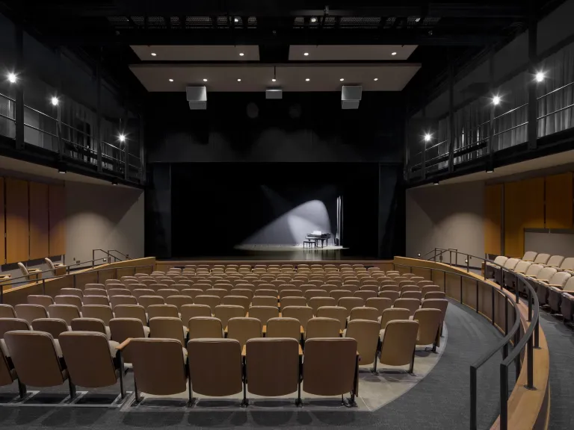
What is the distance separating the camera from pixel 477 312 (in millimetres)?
7941

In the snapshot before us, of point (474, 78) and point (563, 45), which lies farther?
point (474, 78)

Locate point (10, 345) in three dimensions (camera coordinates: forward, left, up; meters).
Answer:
(3.45, 2.65, -1.25)

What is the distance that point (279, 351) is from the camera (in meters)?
3.32

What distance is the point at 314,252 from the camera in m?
18.6

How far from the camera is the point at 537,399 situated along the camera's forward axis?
8.63 feet

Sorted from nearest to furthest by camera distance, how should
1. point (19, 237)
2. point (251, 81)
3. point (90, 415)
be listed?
point (90, 415) < point (19, 237) < point (251, 81)

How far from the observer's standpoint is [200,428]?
3127 mm

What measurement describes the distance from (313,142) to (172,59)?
6405mm

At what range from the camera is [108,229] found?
15.3 m

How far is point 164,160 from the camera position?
1563 cm

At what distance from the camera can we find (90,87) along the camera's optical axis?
1368cm

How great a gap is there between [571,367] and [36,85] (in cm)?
1557

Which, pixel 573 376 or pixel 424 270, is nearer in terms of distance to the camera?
pixel 573 376

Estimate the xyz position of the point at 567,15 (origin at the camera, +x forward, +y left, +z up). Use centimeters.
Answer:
(827, -644, 459)

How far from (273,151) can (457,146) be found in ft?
24.6

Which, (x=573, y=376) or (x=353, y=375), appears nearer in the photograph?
(x=353, y=375)

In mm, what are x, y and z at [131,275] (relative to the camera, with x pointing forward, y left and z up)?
(12547, 5405, -2097)

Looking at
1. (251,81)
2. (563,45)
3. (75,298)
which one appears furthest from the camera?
(251,81)

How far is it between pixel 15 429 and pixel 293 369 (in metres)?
2.45

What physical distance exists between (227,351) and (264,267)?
851cm

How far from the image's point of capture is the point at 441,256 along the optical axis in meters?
14.2

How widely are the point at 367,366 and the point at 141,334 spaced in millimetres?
2887
